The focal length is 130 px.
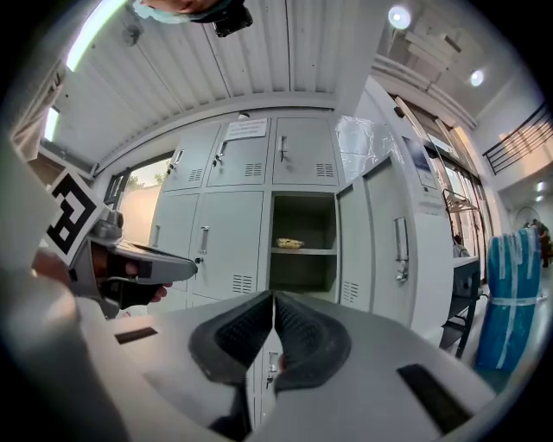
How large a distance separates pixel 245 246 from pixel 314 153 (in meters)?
0.472

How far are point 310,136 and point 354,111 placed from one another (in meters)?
1.283

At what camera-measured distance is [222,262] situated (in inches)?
17.13

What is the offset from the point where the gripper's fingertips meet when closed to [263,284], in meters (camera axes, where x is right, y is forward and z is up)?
(-0.035, 0.304, -0.148)

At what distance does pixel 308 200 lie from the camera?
1.793 feet

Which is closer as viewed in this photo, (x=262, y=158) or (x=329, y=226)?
(x=262, y=158)

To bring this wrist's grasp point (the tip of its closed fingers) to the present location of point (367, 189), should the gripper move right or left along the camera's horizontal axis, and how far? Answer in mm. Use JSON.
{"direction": "right", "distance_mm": 258}

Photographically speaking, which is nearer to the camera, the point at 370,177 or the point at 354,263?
the point at 370,177

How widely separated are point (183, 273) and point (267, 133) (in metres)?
0.652

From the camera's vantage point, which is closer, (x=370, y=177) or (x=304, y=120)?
(x=370, y=177)

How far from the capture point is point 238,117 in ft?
2.055

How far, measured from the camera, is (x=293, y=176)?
0.488 metres

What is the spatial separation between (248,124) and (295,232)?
2.257 feet

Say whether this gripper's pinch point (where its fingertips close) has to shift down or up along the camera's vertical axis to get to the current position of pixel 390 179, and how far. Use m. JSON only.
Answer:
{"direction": "up", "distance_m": 0.158}

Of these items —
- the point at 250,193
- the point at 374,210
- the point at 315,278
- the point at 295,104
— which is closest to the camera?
the point at 374,210

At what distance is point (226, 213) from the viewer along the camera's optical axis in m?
0.473

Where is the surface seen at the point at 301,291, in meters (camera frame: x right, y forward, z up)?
(0.127, 0.631, -0.352)

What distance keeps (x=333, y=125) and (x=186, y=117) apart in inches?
72.52

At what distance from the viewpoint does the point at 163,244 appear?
1.547 feet

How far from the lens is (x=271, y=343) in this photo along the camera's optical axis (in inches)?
14.20

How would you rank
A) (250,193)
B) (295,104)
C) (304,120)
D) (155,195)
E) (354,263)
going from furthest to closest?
(155,195)
(295,104)
(304,120)
(250,193)
(354,263)

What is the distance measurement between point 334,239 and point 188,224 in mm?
649

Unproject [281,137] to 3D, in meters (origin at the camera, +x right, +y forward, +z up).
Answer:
(0.021, 0.538, 0.399)

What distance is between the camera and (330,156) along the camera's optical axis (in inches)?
19.60

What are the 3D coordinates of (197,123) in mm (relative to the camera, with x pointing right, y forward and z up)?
(-1017, 1278, 1289)

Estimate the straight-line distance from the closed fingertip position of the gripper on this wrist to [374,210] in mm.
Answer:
329

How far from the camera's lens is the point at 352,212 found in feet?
1.223
